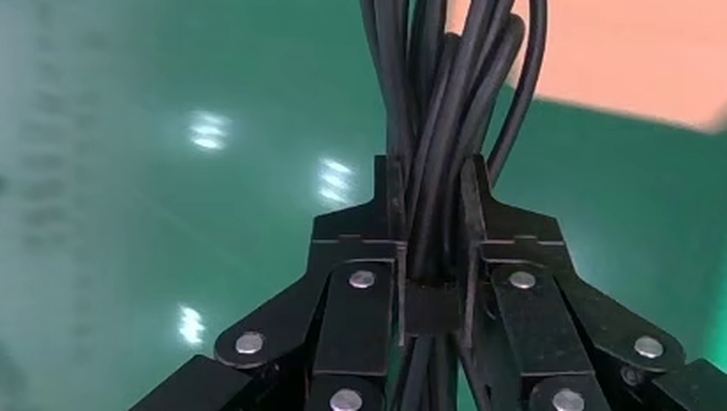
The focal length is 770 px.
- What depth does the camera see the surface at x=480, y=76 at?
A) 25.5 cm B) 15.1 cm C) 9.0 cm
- B
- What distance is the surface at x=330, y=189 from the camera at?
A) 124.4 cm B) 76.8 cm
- B
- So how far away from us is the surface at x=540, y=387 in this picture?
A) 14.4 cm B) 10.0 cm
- B
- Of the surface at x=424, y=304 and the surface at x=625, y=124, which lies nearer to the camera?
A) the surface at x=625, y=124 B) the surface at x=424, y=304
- B
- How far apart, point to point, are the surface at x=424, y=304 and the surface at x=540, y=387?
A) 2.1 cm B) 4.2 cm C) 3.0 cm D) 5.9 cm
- D
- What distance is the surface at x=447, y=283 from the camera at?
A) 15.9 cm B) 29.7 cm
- A
